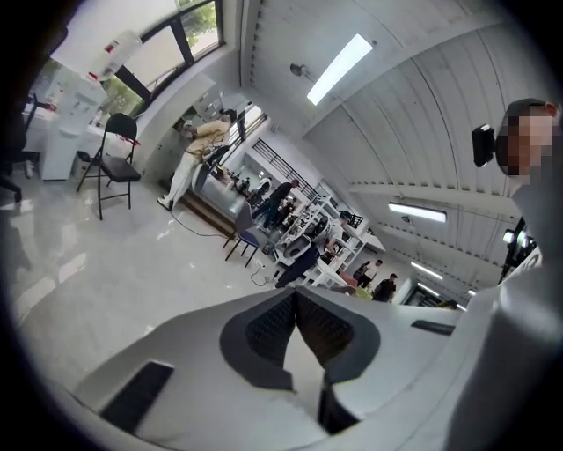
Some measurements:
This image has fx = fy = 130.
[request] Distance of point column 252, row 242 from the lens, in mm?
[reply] About 1782 mm.
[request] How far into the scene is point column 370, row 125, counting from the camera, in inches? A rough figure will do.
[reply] Close to 61 in.
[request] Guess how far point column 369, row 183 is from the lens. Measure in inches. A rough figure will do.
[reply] Depth: 110 in.
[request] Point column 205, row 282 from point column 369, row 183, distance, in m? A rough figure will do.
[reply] Approximately 3.53 m.
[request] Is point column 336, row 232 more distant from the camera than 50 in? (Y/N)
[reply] Y
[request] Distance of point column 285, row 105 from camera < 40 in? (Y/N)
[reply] N
